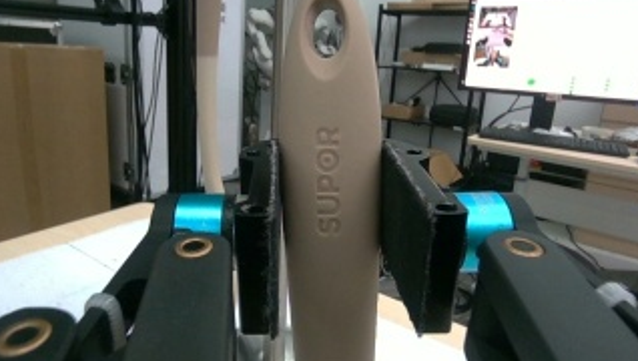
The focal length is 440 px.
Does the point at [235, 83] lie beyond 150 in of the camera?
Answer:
no
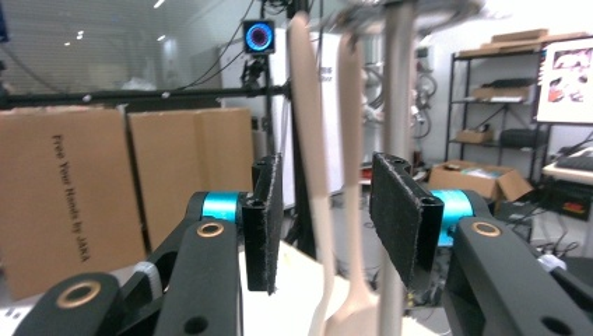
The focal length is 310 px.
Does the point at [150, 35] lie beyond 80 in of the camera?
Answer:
yes
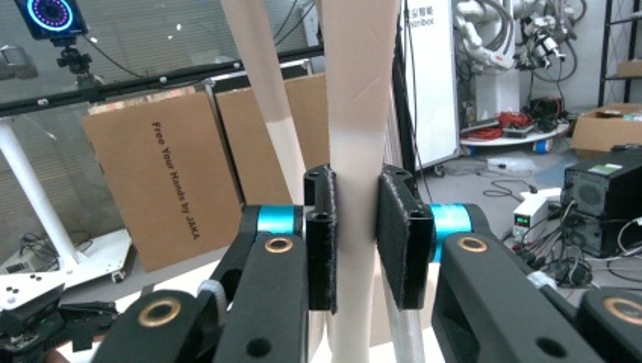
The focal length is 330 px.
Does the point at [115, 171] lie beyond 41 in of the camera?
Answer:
yes
